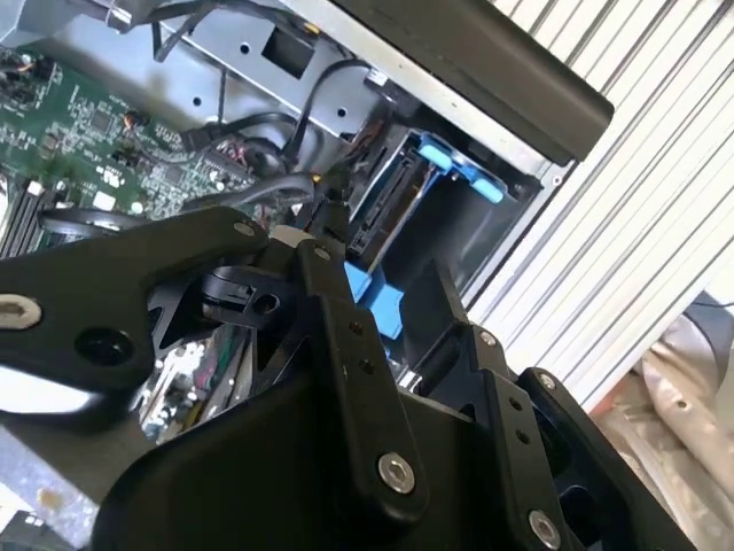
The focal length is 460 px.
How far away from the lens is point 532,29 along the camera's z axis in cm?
33.8

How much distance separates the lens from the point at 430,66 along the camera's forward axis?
189 millimetres

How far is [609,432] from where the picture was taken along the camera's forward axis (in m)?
0.677

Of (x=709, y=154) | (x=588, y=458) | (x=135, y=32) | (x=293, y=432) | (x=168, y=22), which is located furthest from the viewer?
(x=709, y=154)

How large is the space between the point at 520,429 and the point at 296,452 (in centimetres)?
4.4

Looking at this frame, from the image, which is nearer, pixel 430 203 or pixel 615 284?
pixel 430 203

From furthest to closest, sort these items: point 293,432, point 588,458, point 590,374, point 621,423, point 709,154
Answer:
1. point 621,423
2. point 590,374
3. point 709,154
4. point 588,458
5. point 293,432

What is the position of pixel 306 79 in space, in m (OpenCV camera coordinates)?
(-0.032, -0.107, 0.249)

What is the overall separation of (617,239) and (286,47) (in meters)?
0.333

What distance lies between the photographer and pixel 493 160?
215 millimetres

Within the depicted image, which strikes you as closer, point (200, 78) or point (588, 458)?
point (588, 458)

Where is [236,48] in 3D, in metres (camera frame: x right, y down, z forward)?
(-0.069, -0.121, 0.241)

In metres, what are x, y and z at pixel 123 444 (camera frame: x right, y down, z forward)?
(-0.033, 0.024, 0.062)

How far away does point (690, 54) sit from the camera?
13.94 inches

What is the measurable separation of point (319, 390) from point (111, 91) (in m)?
0.329

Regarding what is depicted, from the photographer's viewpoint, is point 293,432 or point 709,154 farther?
point 709,154

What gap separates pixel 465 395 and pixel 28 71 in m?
0.357

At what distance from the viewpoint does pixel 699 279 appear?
0.437m

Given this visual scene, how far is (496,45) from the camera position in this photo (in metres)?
0.189

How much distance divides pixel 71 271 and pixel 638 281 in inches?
18.62

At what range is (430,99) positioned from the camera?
19.3cm

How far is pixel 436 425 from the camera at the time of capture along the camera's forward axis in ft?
0.285
